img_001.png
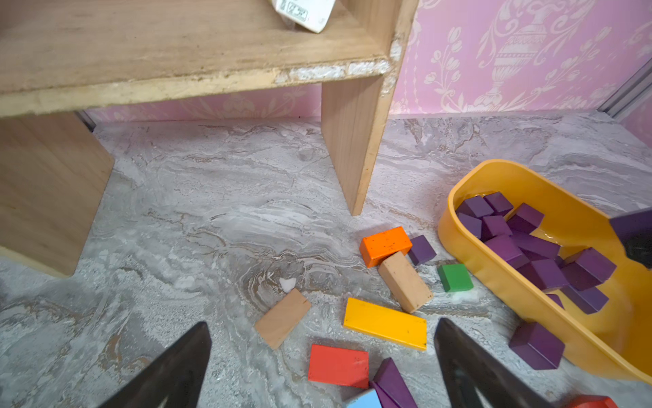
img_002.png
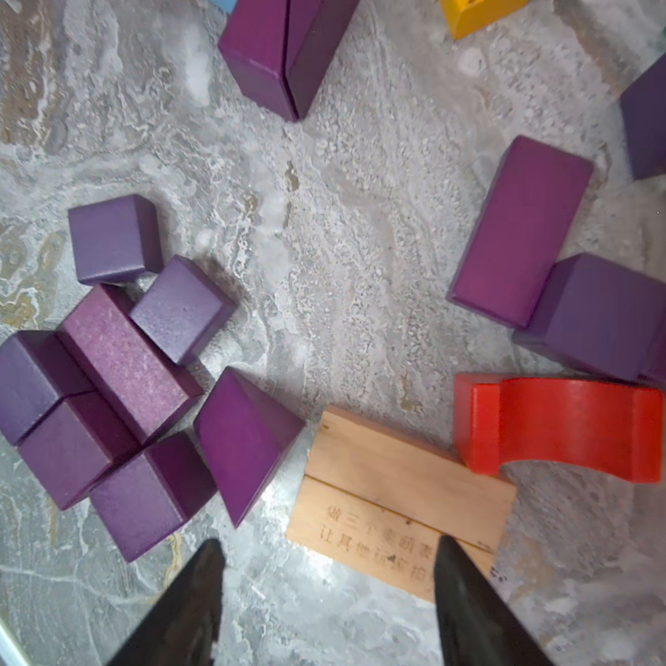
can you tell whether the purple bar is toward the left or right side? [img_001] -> Right.
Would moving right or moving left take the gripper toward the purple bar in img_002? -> Left.
